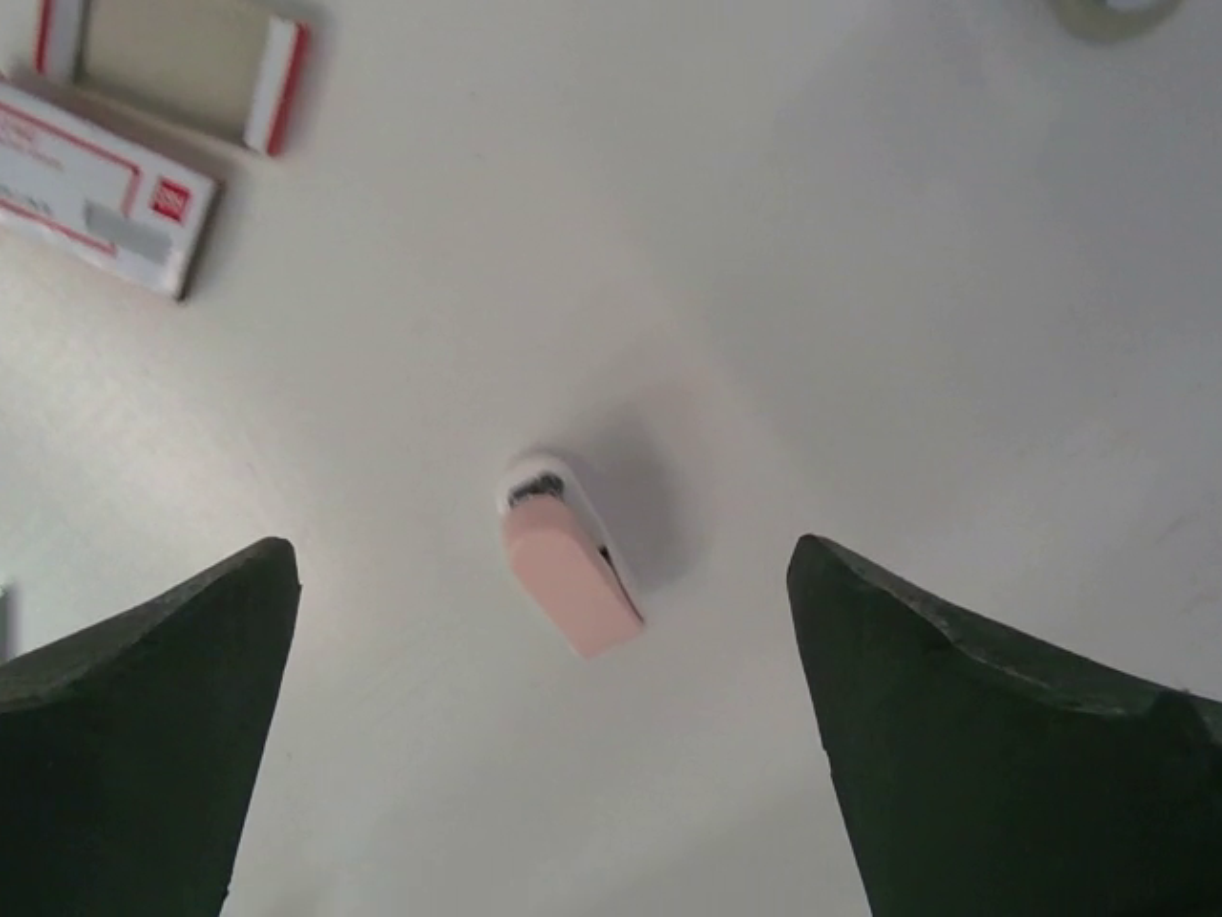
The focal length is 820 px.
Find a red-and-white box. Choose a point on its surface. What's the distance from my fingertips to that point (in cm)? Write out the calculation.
Where the fingertips would meet: at (540, 553), depth ≈ 14.9 cm
Red-and-white box: at (58, 180), depth ≈ 23.0 cm
Forward = object depth − fingertip depth = 23.0 − 14.9 = 8.1 cm
Right of the fingertips ≈ -13.8 cm
Down from the fingertips ≈ -9.6 cm
Straight-line distance = √(forward² + right² + down²) = √(8.1² + (-13.8)² + (-9.6)²) = 18.7 cm
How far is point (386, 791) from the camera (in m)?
0.309
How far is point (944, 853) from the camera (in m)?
0.093
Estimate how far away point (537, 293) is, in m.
0.254
